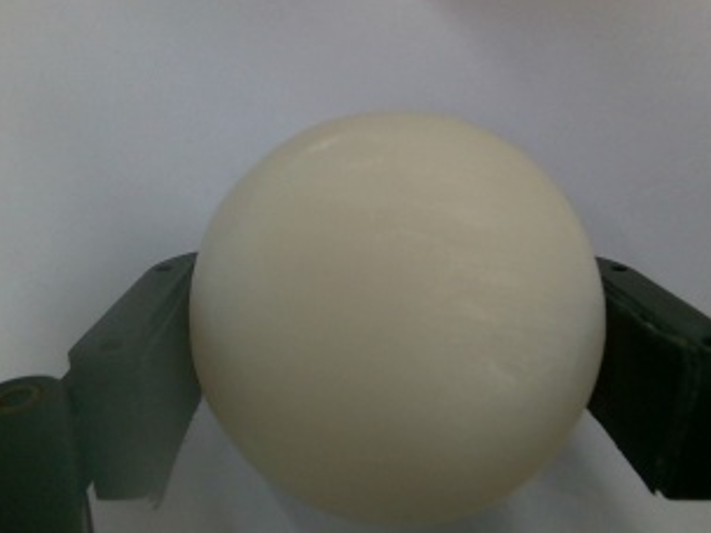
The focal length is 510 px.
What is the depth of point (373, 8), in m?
0.13
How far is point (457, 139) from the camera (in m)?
0.07
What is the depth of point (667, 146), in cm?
12.2
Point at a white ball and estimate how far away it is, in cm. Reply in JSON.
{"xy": [398, 300], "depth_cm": 6.8}
